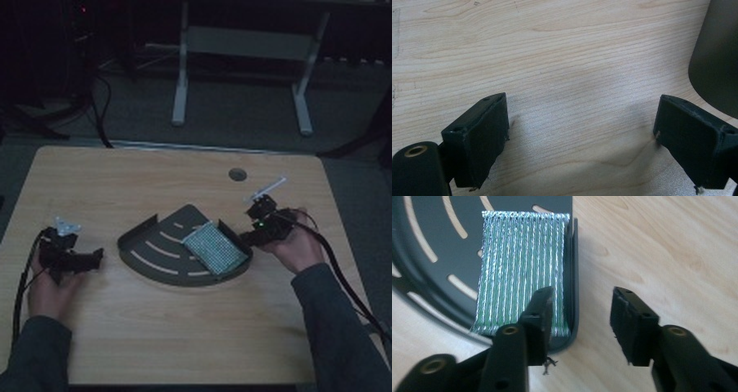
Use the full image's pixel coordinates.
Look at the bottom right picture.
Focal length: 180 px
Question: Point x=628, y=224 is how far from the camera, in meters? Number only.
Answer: 0.210

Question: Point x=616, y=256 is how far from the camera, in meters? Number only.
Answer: 0.203

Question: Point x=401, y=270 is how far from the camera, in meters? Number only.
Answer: 0.180

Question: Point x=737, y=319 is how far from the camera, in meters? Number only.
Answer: 0.199

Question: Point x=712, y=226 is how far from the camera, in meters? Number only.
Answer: 0.217

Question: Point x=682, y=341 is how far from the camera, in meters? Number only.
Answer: 0.064

